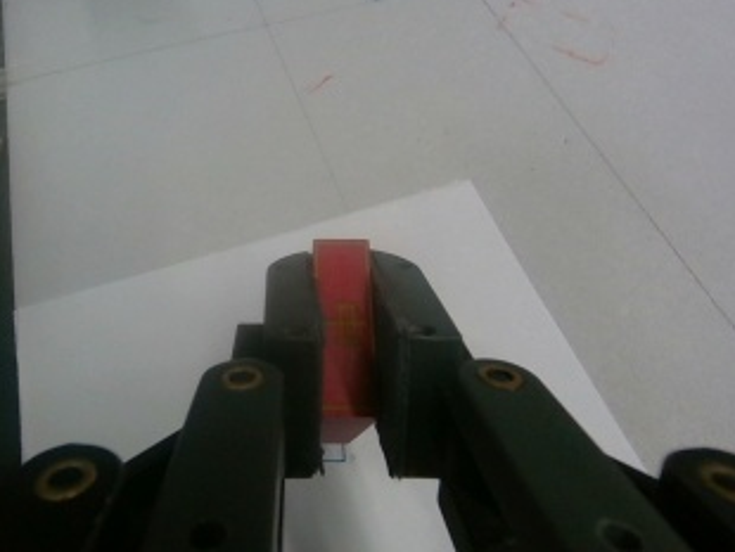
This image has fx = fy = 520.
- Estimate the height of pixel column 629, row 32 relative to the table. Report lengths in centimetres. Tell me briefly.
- Its height is 0.0cm.
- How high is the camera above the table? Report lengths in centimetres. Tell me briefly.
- It's 14.0cm up.
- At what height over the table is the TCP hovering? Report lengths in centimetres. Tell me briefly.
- I'd estimate 3.8cm.
